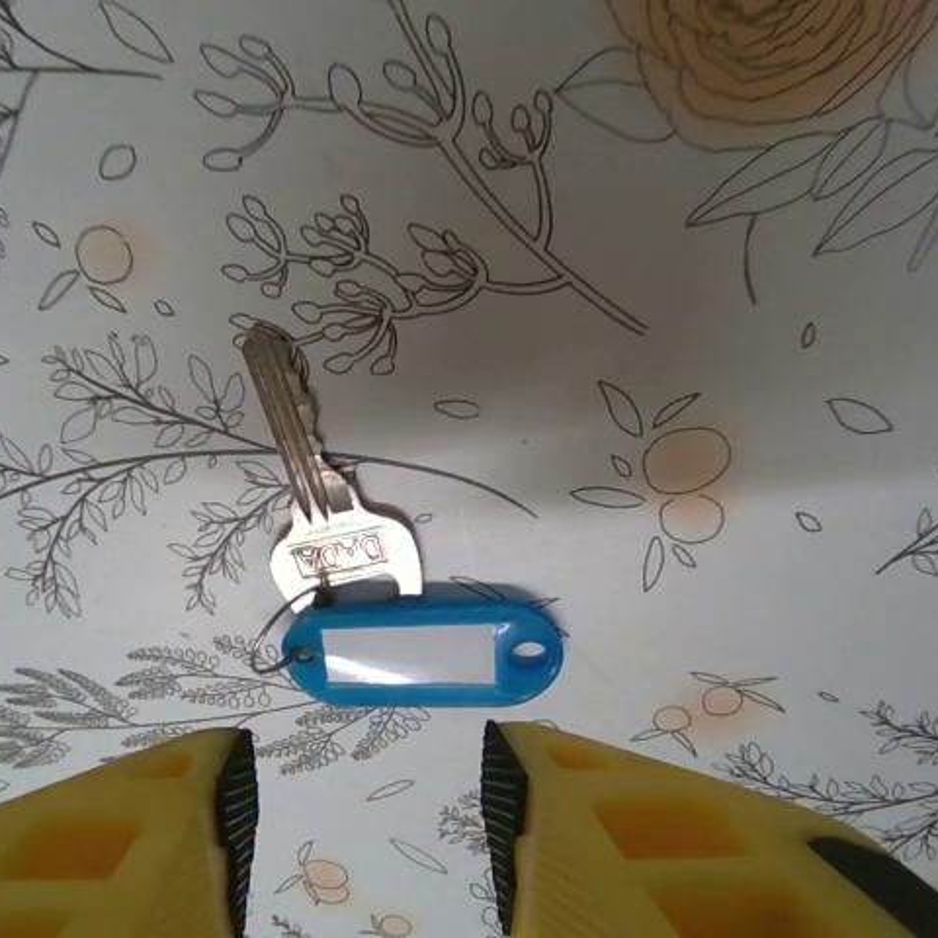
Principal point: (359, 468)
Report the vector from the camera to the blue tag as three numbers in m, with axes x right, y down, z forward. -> (0.010, 0.032, 0.136)
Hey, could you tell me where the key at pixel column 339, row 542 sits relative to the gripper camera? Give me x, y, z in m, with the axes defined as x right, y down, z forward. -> (-0.003, 0.012, 0.129)
